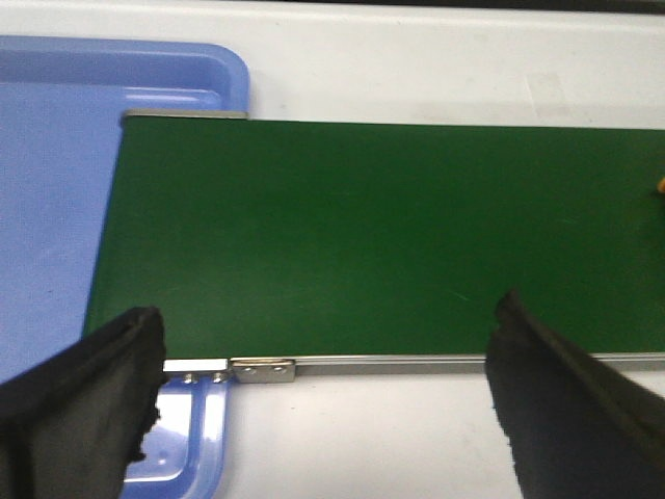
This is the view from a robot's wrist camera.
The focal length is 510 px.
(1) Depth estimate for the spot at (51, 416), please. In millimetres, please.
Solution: Approximately 70 millimetres.
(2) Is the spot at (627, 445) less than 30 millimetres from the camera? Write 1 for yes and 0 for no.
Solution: 0
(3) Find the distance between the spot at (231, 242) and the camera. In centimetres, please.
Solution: Approximately 29.1 centimetres.
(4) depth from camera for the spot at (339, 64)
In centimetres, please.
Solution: Approximately 43.3 centimetres.
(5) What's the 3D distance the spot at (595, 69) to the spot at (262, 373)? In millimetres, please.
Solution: Approximately 383 millimetres.
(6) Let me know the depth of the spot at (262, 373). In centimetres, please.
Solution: Approximately 28.5 centimetres.
